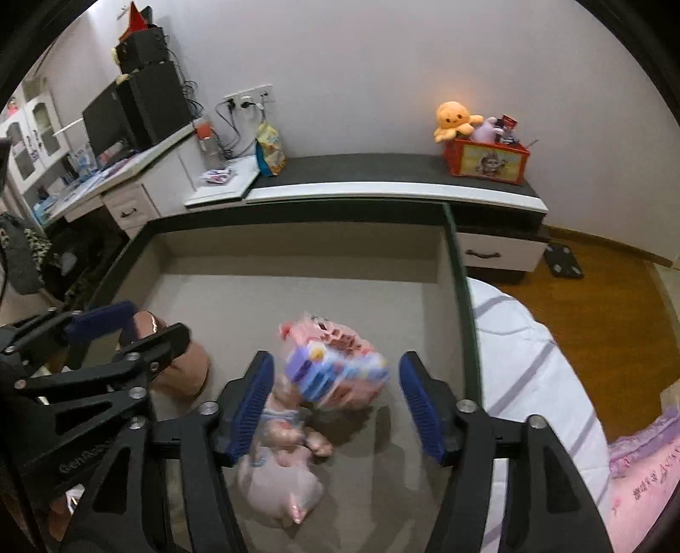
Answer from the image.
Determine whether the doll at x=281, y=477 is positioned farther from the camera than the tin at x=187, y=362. Nope
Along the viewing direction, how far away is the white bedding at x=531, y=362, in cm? 13.1 cm
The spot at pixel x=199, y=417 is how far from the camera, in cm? 6.4 cm
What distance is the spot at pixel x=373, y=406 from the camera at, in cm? 13.5 cm
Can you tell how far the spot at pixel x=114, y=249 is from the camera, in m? 1.478 m
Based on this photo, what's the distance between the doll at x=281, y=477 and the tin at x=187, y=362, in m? 0.094 m
